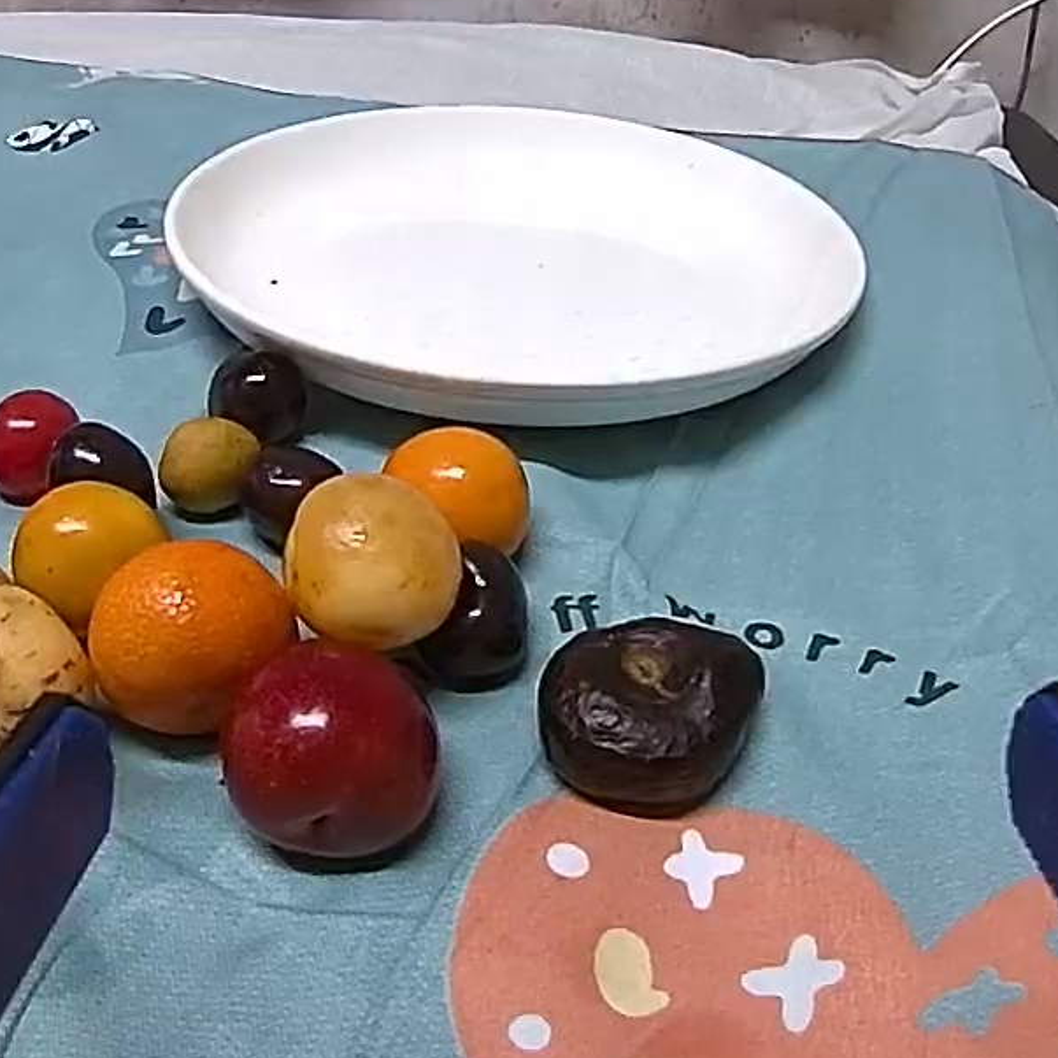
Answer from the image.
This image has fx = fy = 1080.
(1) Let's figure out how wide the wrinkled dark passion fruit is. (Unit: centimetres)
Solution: 4.4 cm
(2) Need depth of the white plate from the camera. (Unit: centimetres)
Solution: 41.6 cm
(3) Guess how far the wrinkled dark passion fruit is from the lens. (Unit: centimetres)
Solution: 21.3 cm
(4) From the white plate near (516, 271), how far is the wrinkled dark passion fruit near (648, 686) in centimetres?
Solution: 23.3 cm
